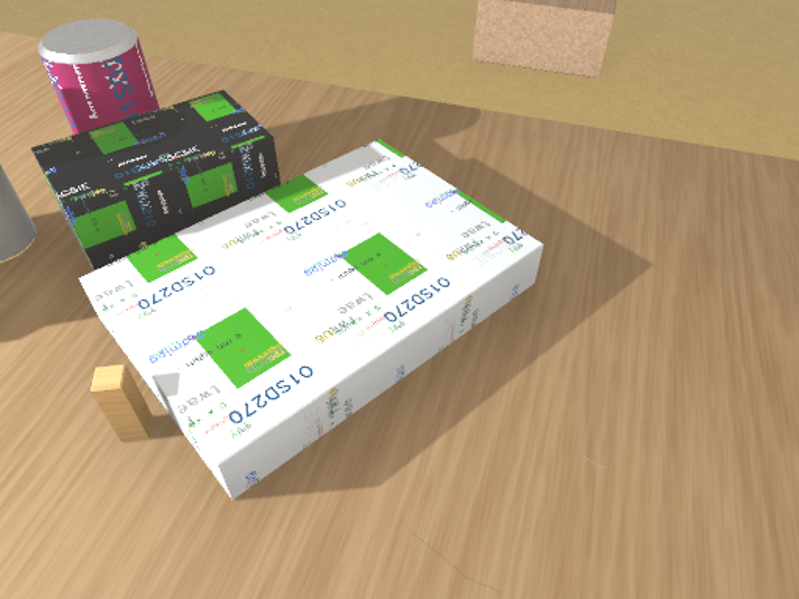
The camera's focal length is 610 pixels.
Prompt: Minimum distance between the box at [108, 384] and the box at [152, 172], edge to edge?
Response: 11.2 cm

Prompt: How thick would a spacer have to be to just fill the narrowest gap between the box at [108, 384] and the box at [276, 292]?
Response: 0.8 cm

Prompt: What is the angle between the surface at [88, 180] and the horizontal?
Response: 0 deg

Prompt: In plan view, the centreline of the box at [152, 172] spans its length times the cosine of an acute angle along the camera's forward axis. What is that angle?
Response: 53 deg

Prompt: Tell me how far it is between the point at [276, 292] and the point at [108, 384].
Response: 10.8 cm

